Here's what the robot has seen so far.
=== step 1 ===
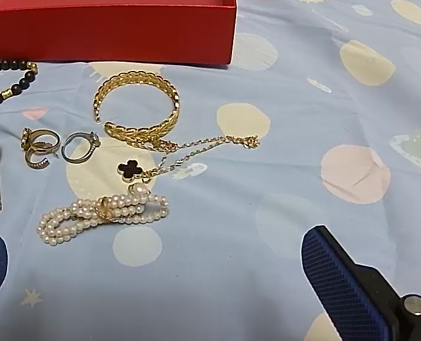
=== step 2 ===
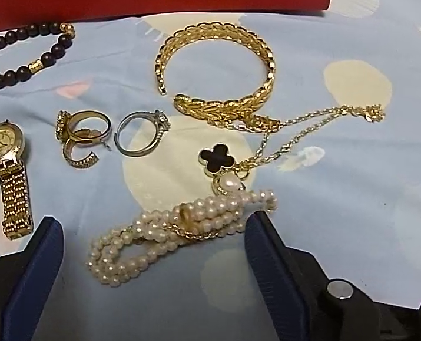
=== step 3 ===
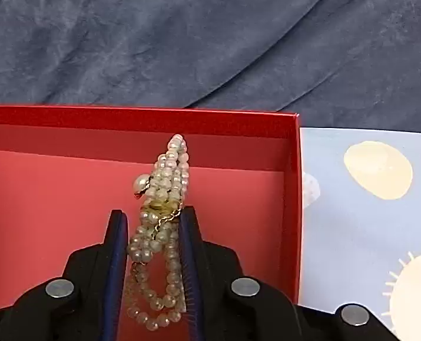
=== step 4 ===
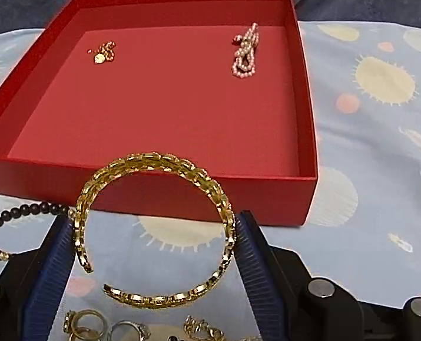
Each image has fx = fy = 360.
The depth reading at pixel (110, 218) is 234mm.
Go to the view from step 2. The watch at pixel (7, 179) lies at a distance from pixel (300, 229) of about 121mm.
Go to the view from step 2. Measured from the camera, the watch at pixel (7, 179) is 139mm away.
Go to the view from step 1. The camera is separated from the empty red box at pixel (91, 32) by 228mm.
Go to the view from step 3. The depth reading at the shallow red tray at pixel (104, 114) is 181mm.
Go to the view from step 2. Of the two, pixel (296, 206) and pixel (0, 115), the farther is pixel (0, 115).
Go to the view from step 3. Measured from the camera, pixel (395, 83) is 590mm away.
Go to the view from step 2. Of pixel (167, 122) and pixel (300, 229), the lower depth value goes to pixel (300, 229).
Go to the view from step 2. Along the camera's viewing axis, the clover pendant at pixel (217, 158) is 143mm out.
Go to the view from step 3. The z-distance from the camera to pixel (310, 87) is 613mm.
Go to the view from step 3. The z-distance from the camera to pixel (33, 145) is 213mm.
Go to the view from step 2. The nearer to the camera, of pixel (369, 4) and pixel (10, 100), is pixel (10, 100).
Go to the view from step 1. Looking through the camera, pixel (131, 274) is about 169mm away.
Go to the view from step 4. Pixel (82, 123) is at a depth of 291mm.
